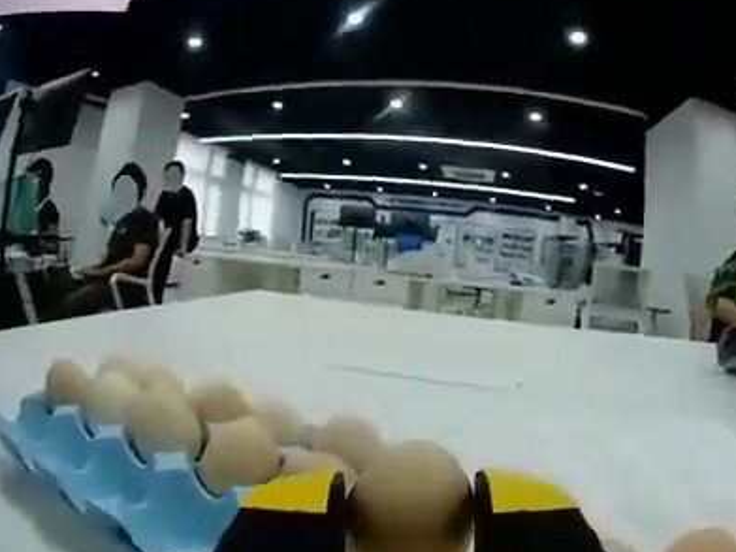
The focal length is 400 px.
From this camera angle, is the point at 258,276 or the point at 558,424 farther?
the point at 258,276

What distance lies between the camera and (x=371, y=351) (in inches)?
23.38

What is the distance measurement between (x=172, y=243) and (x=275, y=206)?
8.762ft

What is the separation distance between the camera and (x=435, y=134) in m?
4.833

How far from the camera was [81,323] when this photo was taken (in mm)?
524

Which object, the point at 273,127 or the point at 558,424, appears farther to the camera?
the point at 273,127

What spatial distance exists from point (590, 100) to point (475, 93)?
128.8 centimetres

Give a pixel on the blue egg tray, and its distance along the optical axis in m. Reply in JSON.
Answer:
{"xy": [121, 485], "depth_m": 0.151}

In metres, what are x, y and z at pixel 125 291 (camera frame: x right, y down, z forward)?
(-1.289, 0.069, 1.820)

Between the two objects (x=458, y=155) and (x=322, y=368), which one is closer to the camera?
(x=322, y=368)

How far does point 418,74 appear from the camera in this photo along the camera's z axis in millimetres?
3781

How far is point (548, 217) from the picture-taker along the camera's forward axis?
4.976 meters

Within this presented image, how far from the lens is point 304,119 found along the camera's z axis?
525.1 centimetres

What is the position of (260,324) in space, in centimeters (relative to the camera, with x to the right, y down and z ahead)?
(-19.3, 8.6, 69.3)

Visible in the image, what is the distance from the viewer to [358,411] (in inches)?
14.09

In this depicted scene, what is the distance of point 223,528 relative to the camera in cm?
13.5

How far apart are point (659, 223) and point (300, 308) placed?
364.3 centimetres

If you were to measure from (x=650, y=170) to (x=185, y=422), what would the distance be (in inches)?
174.33
